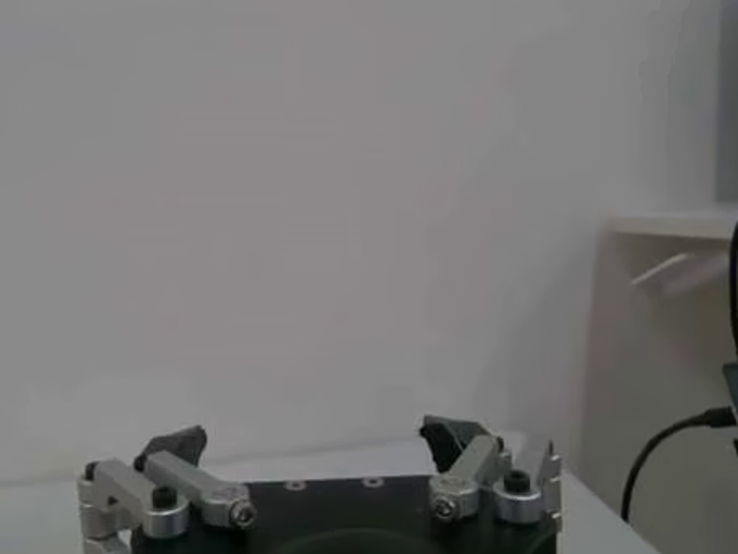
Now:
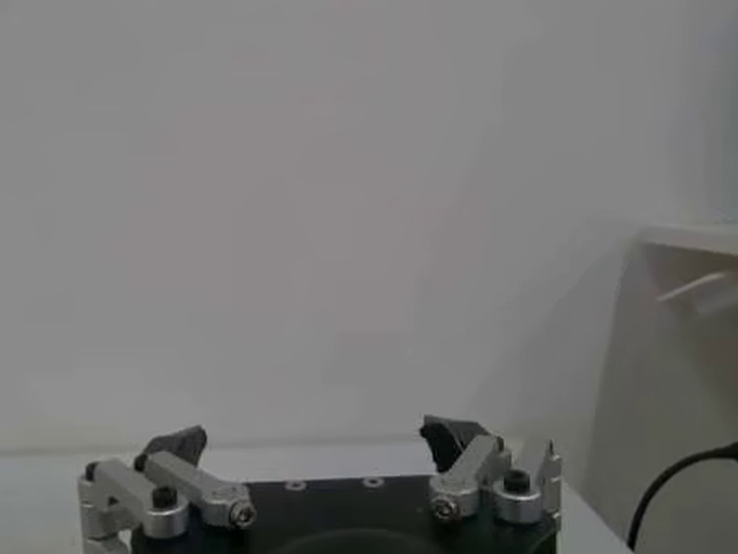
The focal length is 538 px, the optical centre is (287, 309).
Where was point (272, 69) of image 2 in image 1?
[250, 93]
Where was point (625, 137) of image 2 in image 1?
[585, 134]
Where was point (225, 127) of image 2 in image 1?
[209, 151]
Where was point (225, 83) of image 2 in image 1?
[206, 109]
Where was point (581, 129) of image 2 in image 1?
[544, 129]
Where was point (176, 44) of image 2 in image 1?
[157, 76]
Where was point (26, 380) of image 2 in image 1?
[32, 409]
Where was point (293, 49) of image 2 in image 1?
[269, 73]
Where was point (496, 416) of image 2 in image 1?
[488, 406]
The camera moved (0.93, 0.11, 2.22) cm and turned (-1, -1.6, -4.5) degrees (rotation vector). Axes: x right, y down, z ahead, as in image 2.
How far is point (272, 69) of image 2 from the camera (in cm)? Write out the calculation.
Match in image 1: (250, 93)
Lens distortion: small
With the camera's turn undone = (250, 93) rotated by (1, 1.6, 4.5) degrees = (282, 81)
Shift in y = 81 - 69 = 12 px
Pixels from centre = 81 - 309 = -228 px
Depth = (focal length * move down - pixels from centre * move ahead) / shift = (538 * 0.11 - (-228) * 2.22) / 12 = (59.18 - (-506.16)) / 12 = 565.34 / 12 = 47.1 cm
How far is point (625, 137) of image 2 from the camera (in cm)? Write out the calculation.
Match in image 1: (585, 134)
Lens distortion: small
With the camera's turn undone = (585, 134) rotated by (1, 1.6, 4.5) degrees = (620, 146)
Shift in y = 146 - 137 = 9 px, too small to triangulate
Estimated depth ~ 48.7 cm
